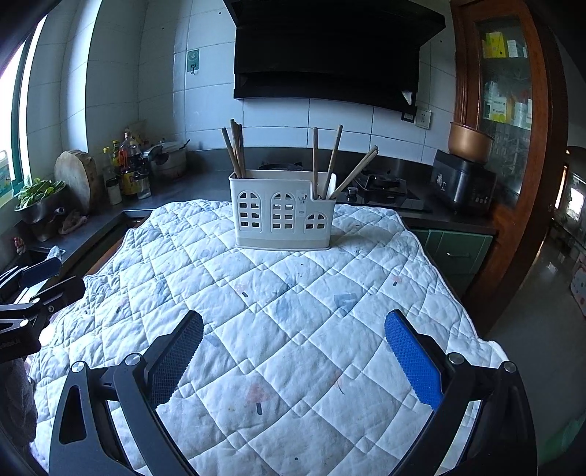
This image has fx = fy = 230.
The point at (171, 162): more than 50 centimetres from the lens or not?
yes
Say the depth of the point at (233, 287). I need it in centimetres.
35.3 centimetres
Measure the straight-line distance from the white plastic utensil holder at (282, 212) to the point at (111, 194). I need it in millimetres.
826 millimetres
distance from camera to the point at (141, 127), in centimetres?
93.8 centimetres
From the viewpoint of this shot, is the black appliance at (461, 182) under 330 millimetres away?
no
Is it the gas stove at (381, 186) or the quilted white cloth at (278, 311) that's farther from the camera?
the gas stove
